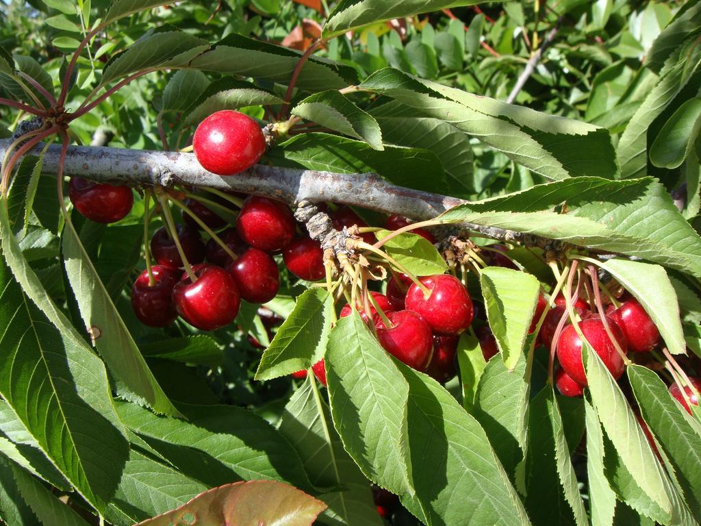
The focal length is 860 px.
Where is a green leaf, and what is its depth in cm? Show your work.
Pixel: (507, 127)
Edges: (367, 79), (617, 167)
Apparent span = √((617 - 367)² + (167 - 79)²) = 265 px
Actual span ≈ 8.5 cm
Depth = focal length × actual span / apparent span = 860 × 8.5 / 265 = 27.6 cm
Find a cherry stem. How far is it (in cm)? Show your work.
Pixel: (174, 233)
Edges: (157, 188), (193, 282)
Apparent span = √((193 - 157)² + (282 - 188)²) = 101 px
Actual span ≈ 3.3 cm
Depth = focal length × actual span / apparent span = 860 × 3.3 / 101 = 28.1 cm
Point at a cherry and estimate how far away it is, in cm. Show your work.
Pixel: (228, 142)
Edges: (193, 146), (264, 139)
Apparent span = √((264 - 193)² + (146 - 139)²) = 71 px
Actual span ≈ 2.2 cm
Depth = focal length × actual span / apparent span = 860 × 2.2 / 71 = 26.6 cm
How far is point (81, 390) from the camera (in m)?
0.256
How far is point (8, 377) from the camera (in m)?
0.245
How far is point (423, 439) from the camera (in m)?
0.259
